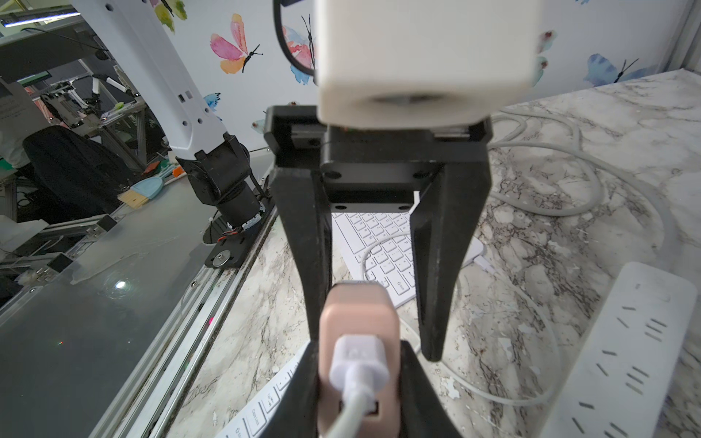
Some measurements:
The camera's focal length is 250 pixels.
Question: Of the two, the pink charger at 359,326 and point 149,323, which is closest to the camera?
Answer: It's the pink charger at 359,326.

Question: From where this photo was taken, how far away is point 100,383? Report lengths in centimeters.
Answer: 30.9cm or so.

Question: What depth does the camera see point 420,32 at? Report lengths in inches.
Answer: The camera is 1.7in from point 420,32.

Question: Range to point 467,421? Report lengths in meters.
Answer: I'd estimate 0.188m.

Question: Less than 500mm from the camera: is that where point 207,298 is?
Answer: Yes

